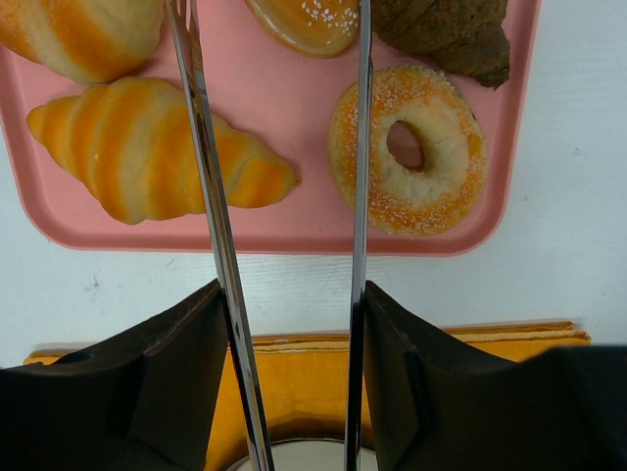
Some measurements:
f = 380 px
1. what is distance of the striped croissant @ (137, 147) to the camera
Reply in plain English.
7.6 inches or so.
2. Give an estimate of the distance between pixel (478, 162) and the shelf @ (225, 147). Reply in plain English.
This image doesn't seem to have a shelf in it.
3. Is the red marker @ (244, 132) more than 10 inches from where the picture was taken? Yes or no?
I can't spot any red marker.
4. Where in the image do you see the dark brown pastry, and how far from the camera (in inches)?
(446, 29), 7.0 inches
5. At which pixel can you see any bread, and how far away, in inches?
(304, 20), 7.0 inches
